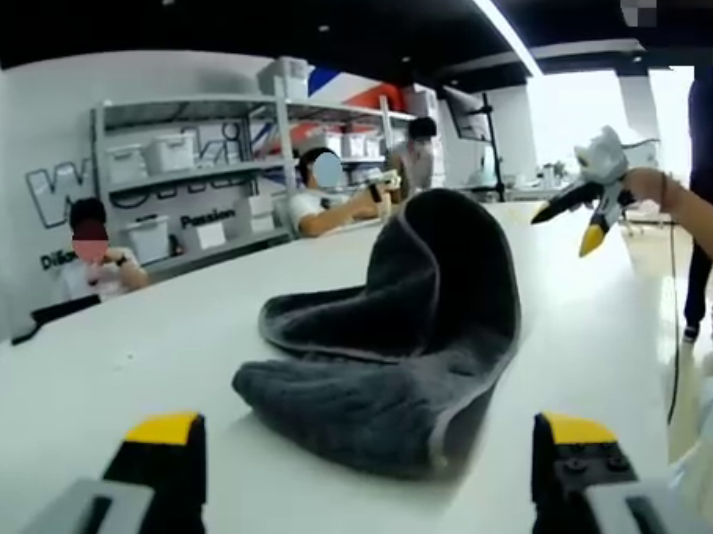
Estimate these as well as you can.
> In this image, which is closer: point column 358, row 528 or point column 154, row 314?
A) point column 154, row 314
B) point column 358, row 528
B) point column 358, row 528
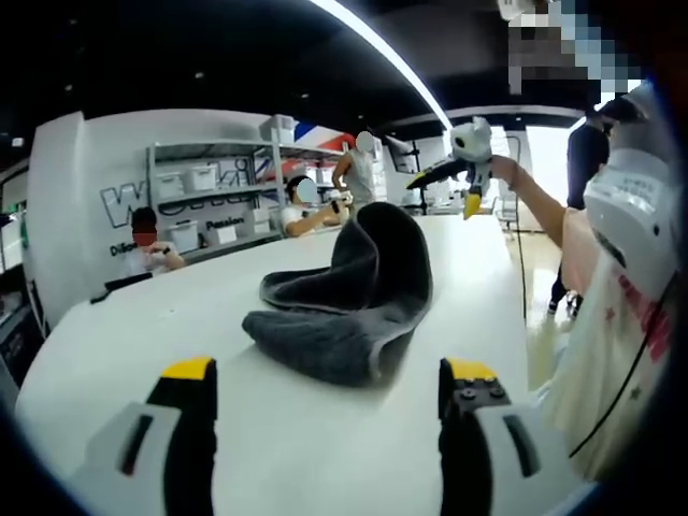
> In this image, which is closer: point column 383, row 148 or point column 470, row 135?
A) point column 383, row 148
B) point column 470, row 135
B) point column 470, row 135
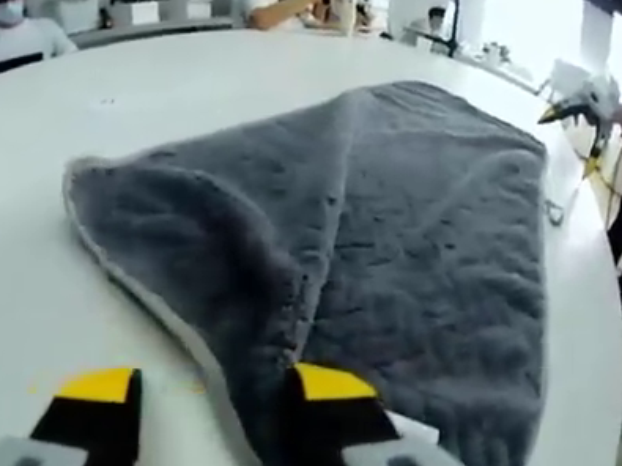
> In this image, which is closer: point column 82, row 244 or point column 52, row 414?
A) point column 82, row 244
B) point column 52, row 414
B) point column 52, row 414
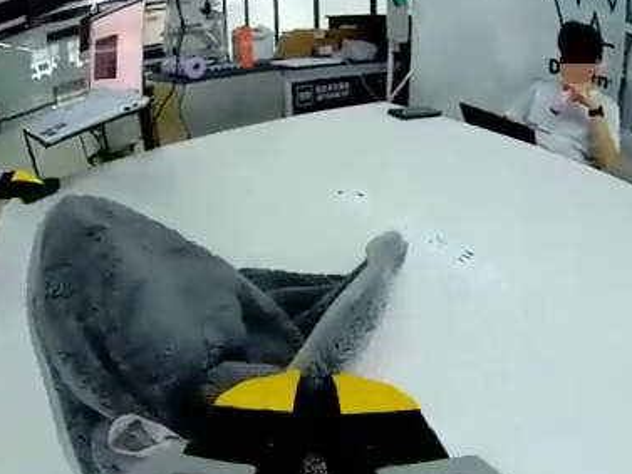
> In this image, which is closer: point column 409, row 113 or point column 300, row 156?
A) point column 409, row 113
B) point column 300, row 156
B) point column 300, row 156
